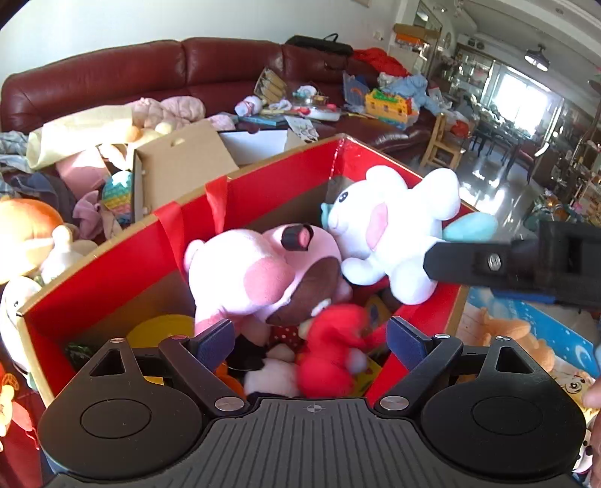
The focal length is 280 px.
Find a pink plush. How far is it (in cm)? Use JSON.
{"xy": [255, 277], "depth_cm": 22.0}
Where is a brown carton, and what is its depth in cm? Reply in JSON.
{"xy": [180, 165], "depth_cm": 59.3}
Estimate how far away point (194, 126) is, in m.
0.664
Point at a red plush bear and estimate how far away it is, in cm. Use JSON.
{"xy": [334, 353], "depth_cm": 27.0}
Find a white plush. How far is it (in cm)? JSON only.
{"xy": [394, 225], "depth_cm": 29.6}
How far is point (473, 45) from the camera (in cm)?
353.4
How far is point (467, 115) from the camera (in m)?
2.781
